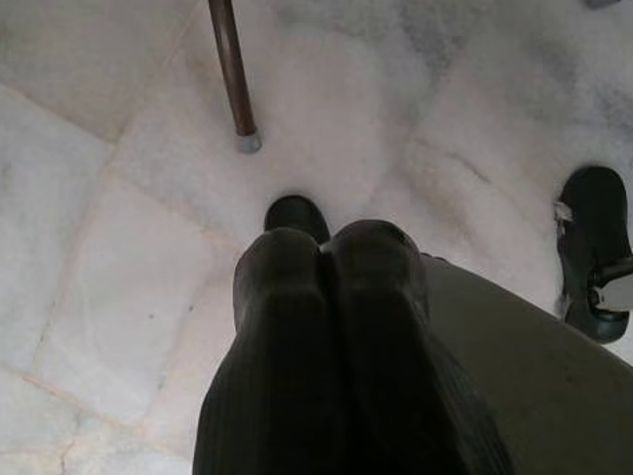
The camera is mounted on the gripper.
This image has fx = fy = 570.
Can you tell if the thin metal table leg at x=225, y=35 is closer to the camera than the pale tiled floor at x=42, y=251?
yes

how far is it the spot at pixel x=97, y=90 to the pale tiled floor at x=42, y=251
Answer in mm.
About 182 mm, straight-line.

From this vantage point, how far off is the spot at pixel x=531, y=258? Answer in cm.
Its depth is about 62.6 cm.

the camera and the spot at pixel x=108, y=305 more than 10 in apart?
yes

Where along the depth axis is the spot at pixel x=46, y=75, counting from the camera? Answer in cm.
Its depth is about 57.4 cm.

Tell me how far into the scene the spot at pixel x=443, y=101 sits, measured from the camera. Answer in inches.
24.0 in or so.

